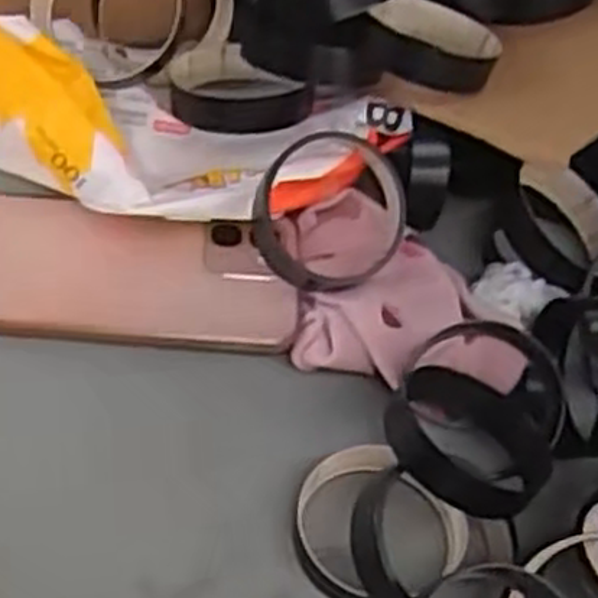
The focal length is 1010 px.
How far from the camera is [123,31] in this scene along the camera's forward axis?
1.800 feet

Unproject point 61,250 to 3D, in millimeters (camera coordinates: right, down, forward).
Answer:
(-114, -23, 481)

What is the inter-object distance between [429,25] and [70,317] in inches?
8.64

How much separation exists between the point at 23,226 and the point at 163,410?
0.118 m

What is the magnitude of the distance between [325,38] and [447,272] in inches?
4.76

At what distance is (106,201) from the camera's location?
1.498 feet

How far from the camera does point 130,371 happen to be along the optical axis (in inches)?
18.02

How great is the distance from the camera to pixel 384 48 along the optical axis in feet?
1.563

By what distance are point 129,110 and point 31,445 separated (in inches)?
6.53

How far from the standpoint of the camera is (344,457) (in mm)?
432

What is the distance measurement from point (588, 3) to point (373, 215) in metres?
0.163

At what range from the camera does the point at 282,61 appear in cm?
48.1

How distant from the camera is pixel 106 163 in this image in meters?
0.449

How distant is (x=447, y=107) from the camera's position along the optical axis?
1.593ft

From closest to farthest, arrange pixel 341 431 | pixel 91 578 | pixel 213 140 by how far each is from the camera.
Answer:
pixel 91 578 < pixel 341 431 < pixel 213 140

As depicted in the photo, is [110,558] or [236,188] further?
[236,188]

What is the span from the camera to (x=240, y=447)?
1.439ft

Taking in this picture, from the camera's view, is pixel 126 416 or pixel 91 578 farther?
pixel 126 416

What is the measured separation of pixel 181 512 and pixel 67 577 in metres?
0.055

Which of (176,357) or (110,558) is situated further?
(176,357)

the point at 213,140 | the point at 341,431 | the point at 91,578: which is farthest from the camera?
the point at 213,140

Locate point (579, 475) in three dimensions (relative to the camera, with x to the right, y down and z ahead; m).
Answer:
(0.121, 0.077, 0.443)

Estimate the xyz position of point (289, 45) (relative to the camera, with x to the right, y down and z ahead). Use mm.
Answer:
(-5, -116, 479)
